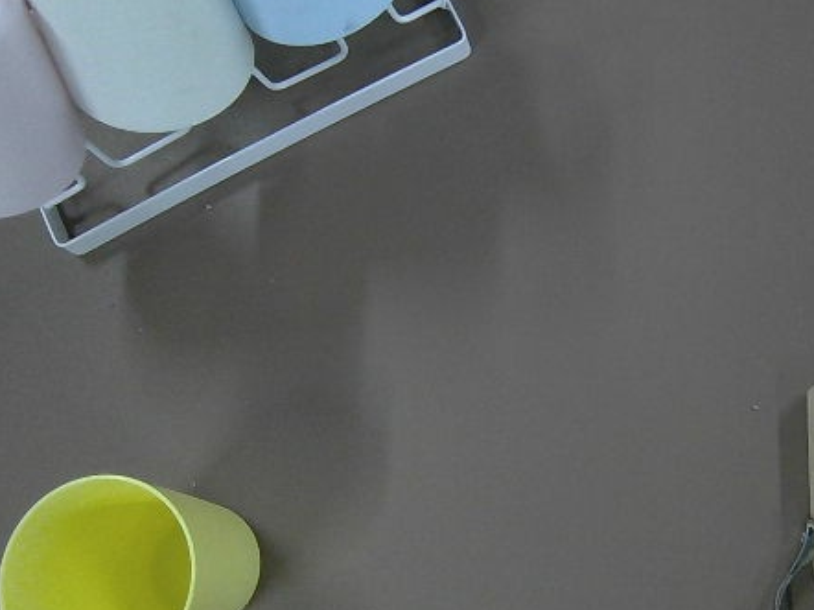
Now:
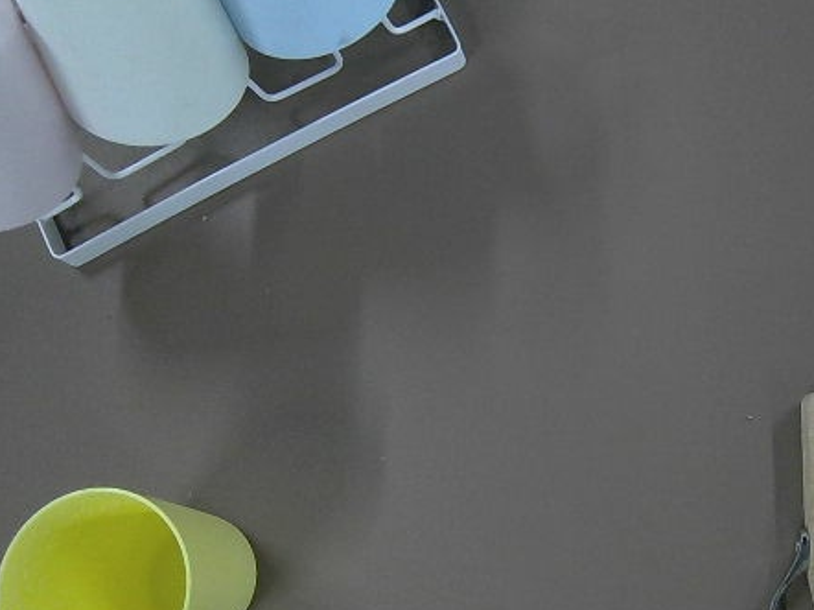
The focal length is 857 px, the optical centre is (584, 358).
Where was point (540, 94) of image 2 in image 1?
[545, 84]
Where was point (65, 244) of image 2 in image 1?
[68, 232]
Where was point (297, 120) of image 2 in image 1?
[301, 109]
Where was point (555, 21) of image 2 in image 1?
[560, 10]
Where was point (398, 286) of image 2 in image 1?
[403, 275]
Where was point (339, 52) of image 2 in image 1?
[344, 40]
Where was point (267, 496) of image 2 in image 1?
[271, 486]
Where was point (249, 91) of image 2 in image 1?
[253, 78]
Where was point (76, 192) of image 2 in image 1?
[79, 180]
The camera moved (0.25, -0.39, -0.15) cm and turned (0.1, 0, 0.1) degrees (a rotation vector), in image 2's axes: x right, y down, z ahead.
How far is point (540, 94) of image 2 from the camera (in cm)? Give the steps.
In image 1: (545, 84)
Lens distortion: small
Without the rotation = (545, 84) rotated by (-0.1, 0, -0.1) degrees = (545, 86)
Shift in y = 86 - 94 = -8 px, too small to triangulate
Depth by eye ~ 43.5 cm
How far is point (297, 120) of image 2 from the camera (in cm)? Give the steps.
In image 1: (301, 109)
Lens distortion: small
Without the rotation = (301, 109) rotated by (-0.1, 0, -0.1) degrees = (301, 111)
Shift in y = 111 - 120 = -9 px, too small to triangulate
Depth by eye ~ 43.8 cm
